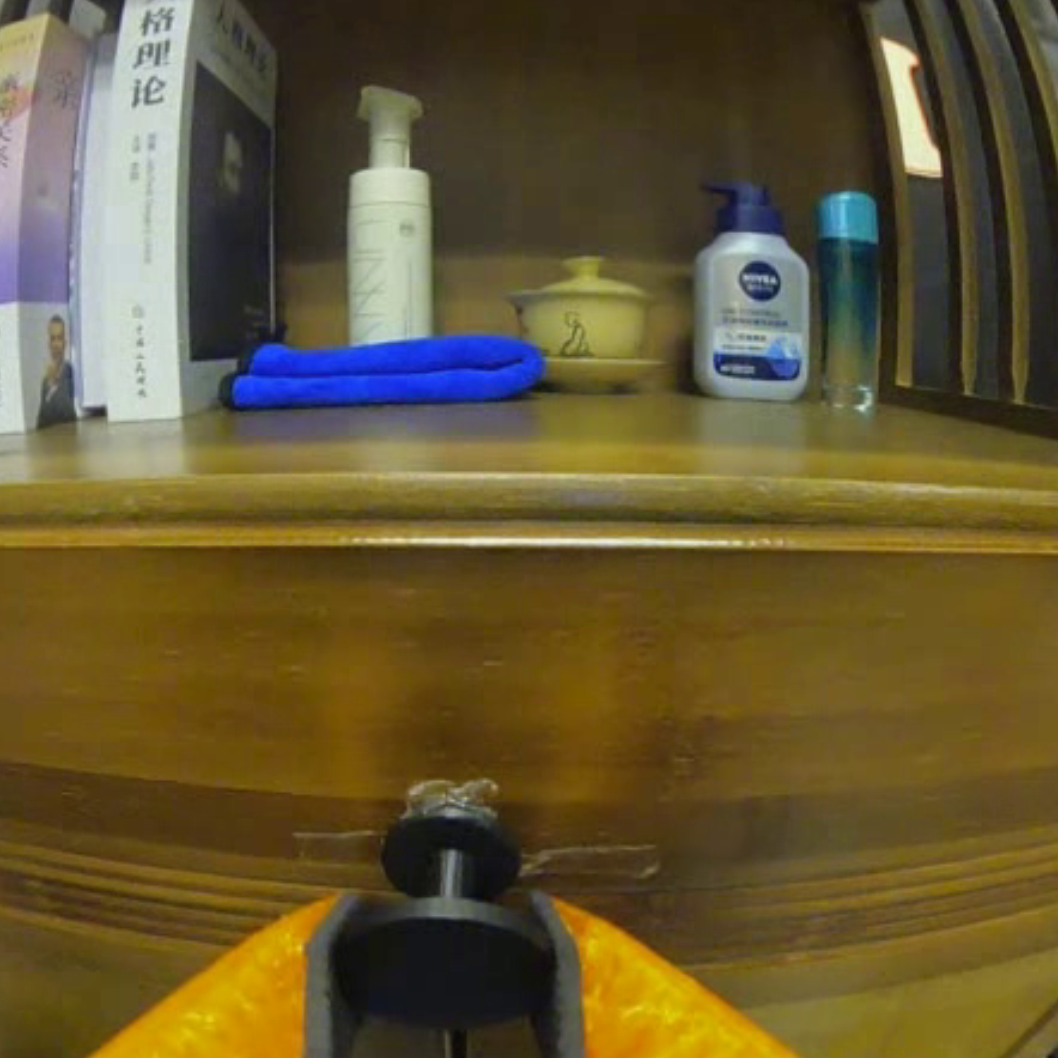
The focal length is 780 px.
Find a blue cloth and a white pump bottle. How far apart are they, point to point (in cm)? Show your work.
Blue cloth: pixel (439, 369), depth: about 32.4 cm
White pump bottle: pixel (386, 190), depth: about 33.8 cm
Offset in the image plane: about 12.3 cm
Depth offset = 33.8 - 32.4 = 1.4 cm
Distance = sqrt(offset in the image plane^2 + depth offset^2) = sqrt(12.3^2 + 1.4^2) = 12.4 cm
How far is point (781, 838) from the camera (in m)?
0.156
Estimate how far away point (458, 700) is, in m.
0.146
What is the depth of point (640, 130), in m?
0.400
